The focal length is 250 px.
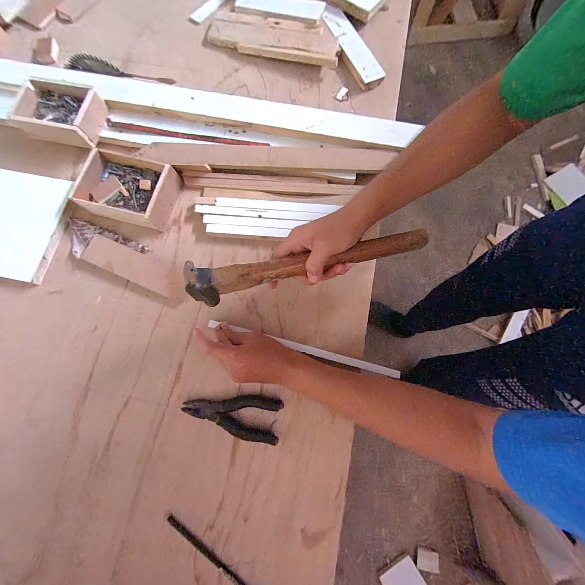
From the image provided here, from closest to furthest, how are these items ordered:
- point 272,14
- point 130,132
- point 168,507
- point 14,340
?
point 168,507 < point 14,340 < point 130,132 < point 272,14

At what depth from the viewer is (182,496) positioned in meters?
0.350

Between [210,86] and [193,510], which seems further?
[210,86]

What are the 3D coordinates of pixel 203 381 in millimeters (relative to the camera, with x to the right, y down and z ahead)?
(-137, 137, 382)

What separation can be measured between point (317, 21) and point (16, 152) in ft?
2.086

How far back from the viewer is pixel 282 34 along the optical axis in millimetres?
503

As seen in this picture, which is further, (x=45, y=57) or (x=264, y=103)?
(x=45, y=57)

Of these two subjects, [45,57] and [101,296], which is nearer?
[101,296]

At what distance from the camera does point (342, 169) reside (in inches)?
17.42

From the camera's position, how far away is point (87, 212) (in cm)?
43.5

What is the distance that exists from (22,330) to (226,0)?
0.776m

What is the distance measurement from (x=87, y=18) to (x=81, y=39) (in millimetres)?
49

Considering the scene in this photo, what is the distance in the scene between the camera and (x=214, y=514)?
34.9 cm

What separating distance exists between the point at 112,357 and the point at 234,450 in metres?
0.239

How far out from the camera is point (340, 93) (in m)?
0.502

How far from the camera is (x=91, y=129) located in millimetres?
456

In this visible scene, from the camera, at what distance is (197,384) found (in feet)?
1.251

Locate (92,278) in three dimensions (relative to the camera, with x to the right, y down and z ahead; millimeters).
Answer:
(-339, -23, 420)

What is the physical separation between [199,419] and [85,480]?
167 mm

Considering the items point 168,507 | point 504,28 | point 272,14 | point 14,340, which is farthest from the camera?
point 504,28

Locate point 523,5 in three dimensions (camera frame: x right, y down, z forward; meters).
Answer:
(1.288, -1.600, 1.387)

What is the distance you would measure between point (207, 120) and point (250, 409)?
509 mm

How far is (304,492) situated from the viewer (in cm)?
35.3
